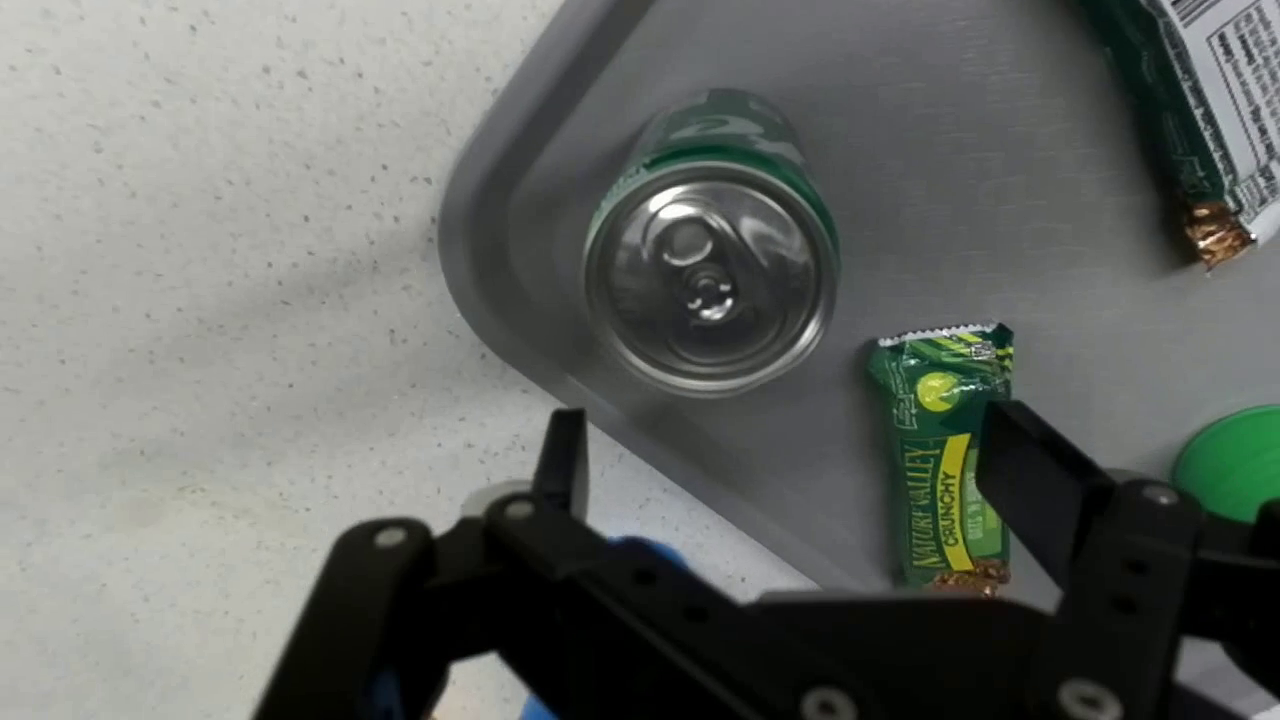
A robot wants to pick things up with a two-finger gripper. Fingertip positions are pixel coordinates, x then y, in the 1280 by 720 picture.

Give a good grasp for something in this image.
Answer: [[557, 239], [869, 243]]

